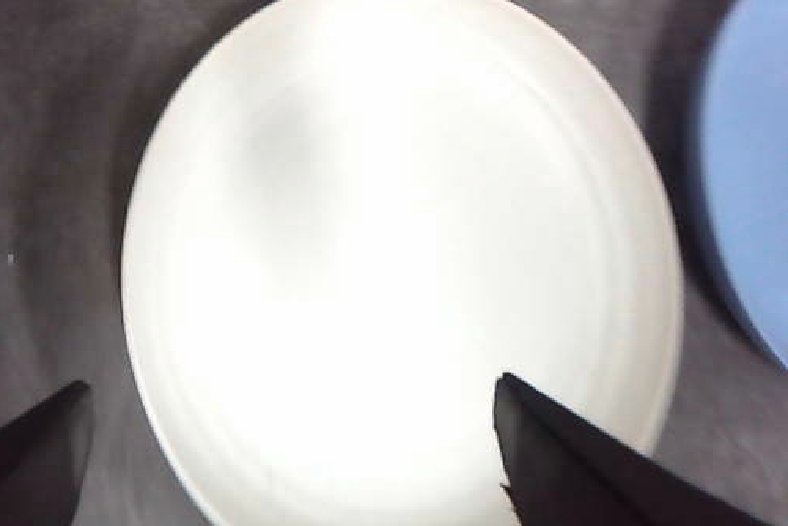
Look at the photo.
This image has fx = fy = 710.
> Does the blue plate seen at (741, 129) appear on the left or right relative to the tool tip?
right
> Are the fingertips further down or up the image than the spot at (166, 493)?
up
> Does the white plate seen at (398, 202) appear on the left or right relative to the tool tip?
right
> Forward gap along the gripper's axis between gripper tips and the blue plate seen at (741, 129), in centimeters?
approx. 19.9 cm
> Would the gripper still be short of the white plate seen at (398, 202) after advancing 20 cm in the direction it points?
no
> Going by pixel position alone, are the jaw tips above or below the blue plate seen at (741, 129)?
below
